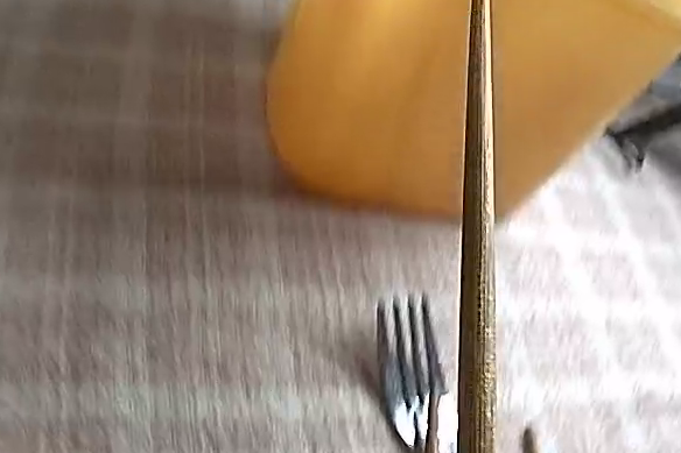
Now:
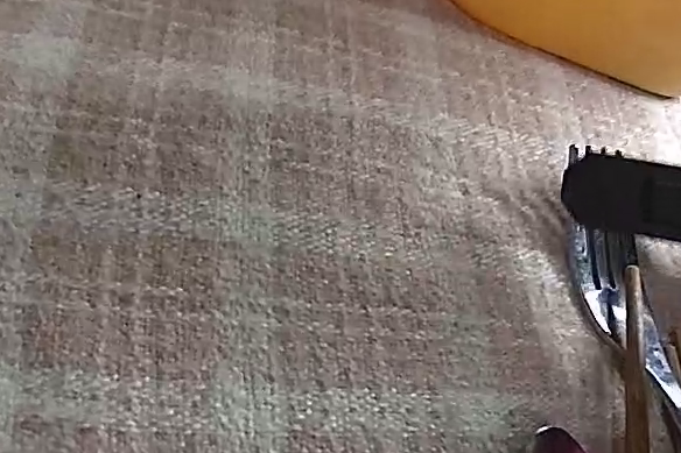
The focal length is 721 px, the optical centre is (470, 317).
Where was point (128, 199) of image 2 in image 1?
[51, 395]
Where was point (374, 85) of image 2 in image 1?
[223, 270]
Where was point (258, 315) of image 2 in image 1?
out of view
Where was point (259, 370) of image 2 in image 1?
out of view
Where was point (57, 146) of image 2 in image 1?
out of view
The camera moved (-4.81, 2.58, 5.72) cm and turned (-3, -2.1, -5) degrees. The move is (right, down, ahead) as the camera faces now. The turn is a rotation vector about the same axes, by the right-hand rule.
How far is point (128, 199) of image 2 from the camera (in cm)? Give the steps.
Same point in image 1: (51, 395)
Lens distortion: too large to triangulate
Depth by eye ≈ 13.0 cm
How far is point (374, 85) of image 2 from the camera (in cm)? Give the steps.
Same point in image 1: (223, 270)
Lens distortion: too large to triangulate
Depth by eye ≈ 17.9 cm
